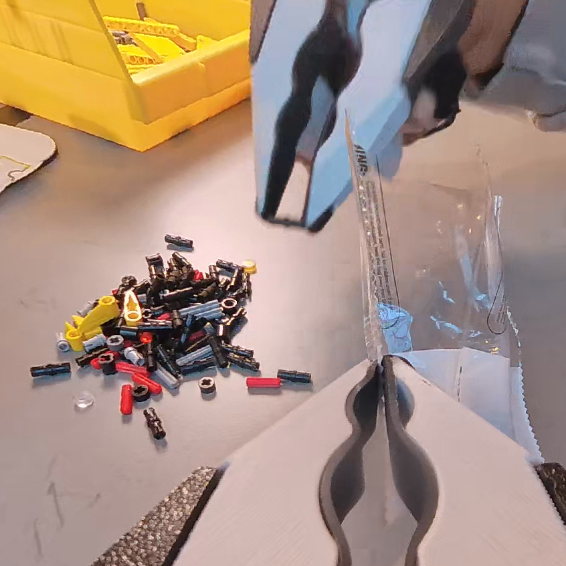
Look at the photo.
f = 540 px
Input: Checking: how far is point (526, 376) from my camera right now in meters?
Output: 0.255 metres.
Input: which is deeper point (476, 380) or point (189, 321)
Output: Point (189, 321).
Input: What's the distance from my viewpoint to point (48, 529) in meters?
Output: 0.210 metres.
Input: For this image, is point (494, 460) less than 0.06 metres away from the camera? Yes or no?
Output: No.
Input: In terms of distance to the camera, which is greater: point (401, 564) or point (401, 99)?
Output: Point (401, 99).
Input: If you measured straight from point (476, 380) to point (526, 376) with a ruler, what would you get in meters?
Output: 0.125 metres.
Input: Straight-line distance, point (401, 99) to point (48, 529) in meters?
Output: 0.215 metres.
